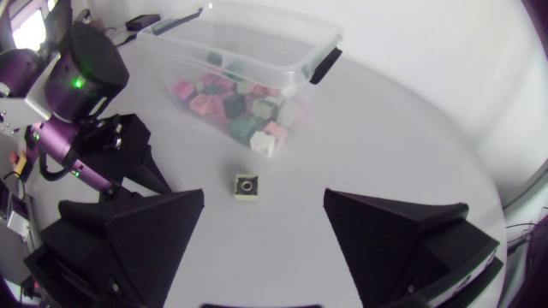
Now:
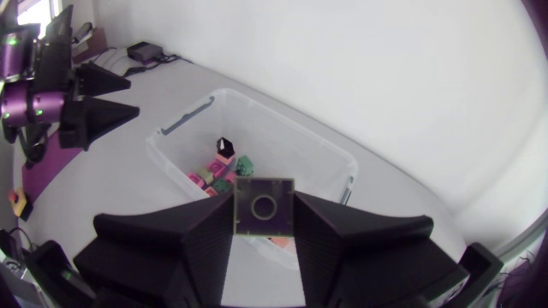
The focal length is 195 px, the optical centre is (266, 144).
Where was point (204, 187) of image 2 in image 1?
[194, 94]
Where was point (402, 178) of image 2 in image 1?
[409, 97]
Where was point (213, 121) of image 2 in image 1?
[203, 31]
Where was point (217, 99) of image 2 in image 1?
[205, 12]
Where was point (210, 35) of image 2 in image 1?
out of view
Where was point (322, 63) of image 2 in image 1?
out of view
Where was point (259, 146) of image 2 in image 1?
[248, 46]
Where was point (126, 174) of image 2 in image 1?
[121, 104]
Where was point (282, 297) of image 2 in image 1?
[283, 206]
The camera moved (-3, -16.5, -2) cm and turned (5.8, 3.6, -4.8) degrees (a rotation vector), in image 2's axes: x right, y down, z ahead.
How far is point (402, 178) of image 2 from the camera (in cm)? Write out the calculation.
Same point in image 1: (409, 97)
Lens distortion: too large to triangulate
Estimated depth ≈ 50.5 cm
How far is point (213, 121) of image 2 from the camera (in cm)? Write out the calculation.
Same point in image 1: (203, 31)
Lens distortion: too large to triangulate
Estimated depth ≈ 37.6 cm
